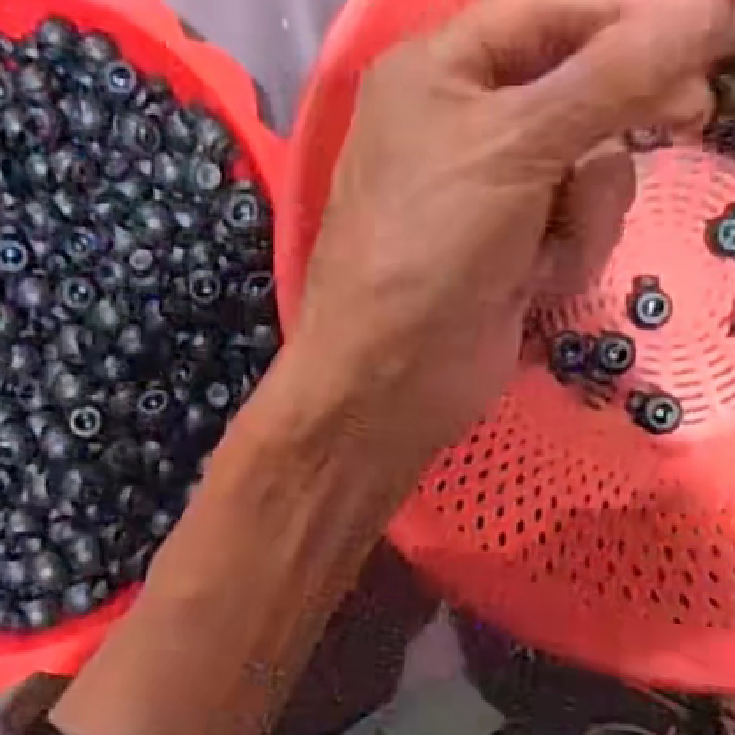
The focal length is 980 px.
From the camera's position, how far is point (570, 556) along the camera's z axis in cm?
33.4

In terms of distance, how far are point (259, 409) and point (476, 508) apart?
133 mm

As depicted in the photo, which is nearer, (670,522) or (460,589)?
(460,589)

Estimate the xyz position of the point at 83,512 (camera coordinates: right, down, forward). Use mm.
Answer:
(-102, 52, 343)

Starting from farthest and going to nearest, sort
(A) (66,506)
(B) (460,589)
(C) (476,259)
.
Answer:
(A) (66,506)
(B) (460,589)
(C) (476,259)

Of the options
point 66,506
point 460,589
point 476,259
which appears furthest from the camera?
point 66,506

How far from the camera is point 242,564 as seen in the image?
22.7 centimetres

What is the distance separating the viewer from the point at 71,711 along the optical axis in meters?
0.24

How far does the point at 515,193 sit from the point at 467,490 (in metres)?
0.15

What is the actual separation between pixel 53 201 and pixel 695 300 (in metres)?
0.24

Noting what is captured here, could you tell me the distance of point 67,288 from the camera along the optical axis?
1.190 ft

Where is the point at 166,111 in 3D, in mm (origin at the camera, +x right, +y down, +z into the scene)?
(-71, -89, 346)

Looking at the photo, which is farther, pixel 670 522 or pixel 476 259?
pixel 670 522

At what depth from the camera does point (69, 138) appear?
0.35 meters

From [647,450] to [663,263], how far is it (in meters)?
0.07

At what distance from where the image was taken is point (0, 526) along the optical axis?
0.35 meters

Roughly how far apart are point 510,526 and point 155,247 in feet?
0.52

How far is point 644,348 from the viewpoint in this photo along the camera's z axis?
0.38m

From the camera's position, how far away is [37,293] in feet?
1.20

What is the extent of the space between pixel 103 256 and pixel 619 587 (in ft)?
0.71

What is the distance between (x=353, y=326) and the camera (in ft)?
0.68

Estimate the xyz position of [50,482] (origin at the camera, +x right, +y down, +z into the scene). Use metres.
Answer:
(-0.115, 0.042, 0.346)
